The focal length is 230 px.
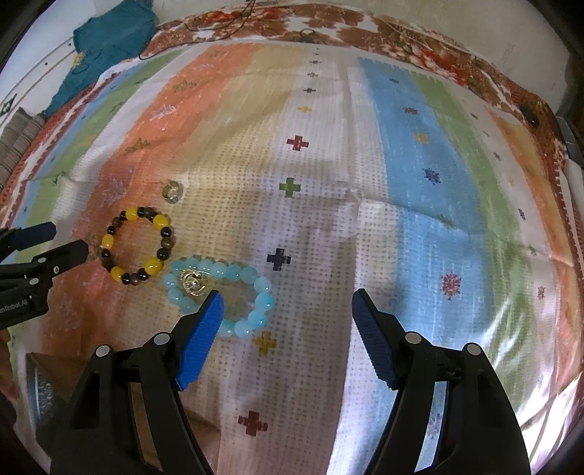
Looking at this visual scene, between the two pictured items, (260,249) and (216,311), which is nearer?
(216,311)

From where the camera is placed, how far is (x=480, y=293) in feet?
0.450

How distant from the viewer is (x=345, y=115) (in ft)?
0.700

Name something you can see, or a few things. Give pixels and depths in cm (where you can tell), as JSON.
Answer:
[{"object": "yellow-and-dark bead bracelet", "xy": [137, 246]}, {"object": "striped bedspread", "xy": [402, 164], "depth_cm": 18.8}]

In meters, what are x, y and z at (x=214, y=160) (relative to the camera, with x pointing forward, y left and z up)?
(0.181, 0.068, 0.069)

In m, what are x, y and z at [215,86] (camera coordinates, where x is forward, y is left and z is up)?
(0.243, 0.103, 0.208)

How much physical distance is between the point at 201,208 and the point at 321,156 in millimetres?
108

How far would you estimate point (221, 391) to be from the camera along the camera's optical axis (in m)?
0.112

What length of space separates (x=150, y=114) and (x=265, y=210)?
23.2 centimetres

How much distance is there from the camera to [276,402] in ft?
0.356

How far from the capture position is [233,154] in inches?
7.23

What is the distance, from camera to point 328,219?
15.7 cm

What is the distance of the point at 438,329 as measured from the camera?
12.8cm

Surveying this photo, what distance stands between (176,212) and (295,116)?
151 mm

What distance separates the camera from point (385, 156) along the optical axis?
190 mm

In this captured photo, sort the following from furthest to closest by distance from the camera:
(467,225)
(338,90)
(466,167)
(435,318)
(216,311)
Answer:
1. (338,90)
2. (466,167)
3. (467,225)
4. (435,318)
5. (216,311)

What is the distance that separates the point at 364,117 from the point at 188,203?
0.201 metres

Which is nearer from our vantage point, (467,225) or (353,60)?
(467,225)
